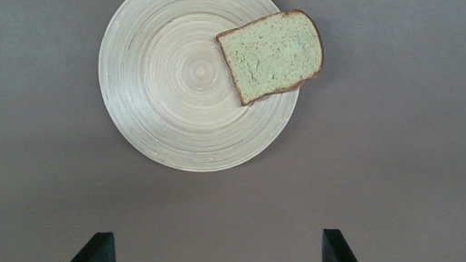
### Seen from my wrist camera, is the plate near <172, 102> above or below my line, and how far, in centimeters? No need to be exact.
up 3 cm

### By how much should the gripper move forward to bring its tips level with the bread near <274, 53>, in centimeters? No need to be exact.
36 cm

### if the hand moves 83 cm straight ahead, does it still fall short of the plate
True or false?
false

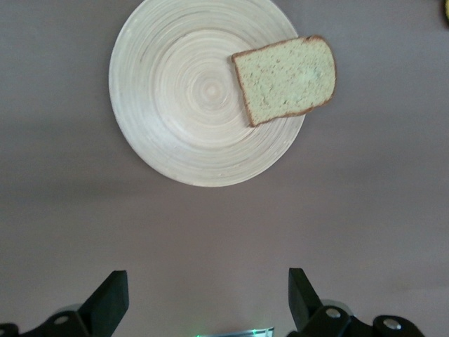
### Seen from my wrist camera, is the plate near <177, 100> above or below my line, and how far, in centimeters? No need to be exact.
up 15 cm

### By how much should the gripper move forward to bring its tips level with the plate, in centimeters? No need to be exact.
28 cm

### if the hand moves 10 cm straight ahead, does it still fall short of the bread near <287, 77>
True or false?
true

